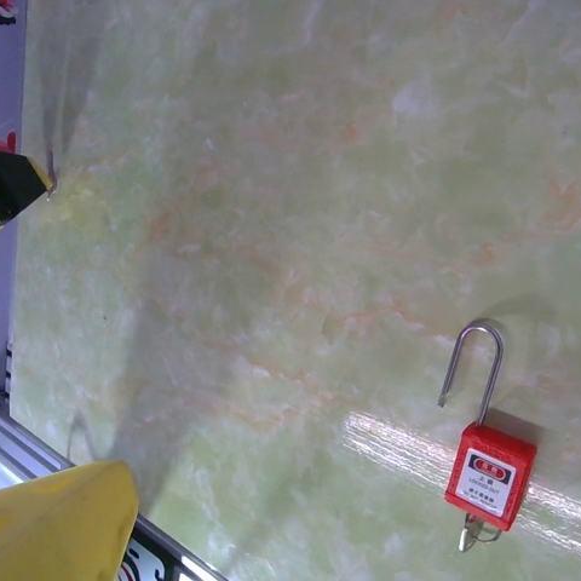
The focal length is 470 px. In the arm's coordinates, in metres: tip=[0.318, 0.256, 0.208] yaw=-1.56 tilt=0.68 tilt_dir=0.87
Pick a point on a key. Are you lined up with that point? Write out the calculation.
Key: pixel (471, 533)
Going straight down, the gripper lands at: (552, 350)
Error right in the image ≈ -0.048 m
Error up in the image ≈ -0.113 m
Image right, in the arm's axes = (cos(yaw), sin(yaw)) = (cos(-1.56), sin(-1.56)) = (0.011, -1.000)
Image up, in the arm's axes = (-sin(yaw), cos(yaw)) = (1.000, 0.011)
Move = error right · image right + error up · image up = -0.048 · (0.011, -1.000) + (-0.113) · (1.000, 0.011) = (-0.114, 0.047) m
Goal = tip + move = (0.318, 0.256) + (-0.114, 0.047) = (0.204, 0.303) m
Length of the move = √((-0.114)² + 0.047²) = 0.123 m
Lined up (within 0.02 m)? 0.123 ≥ 0.02, so no
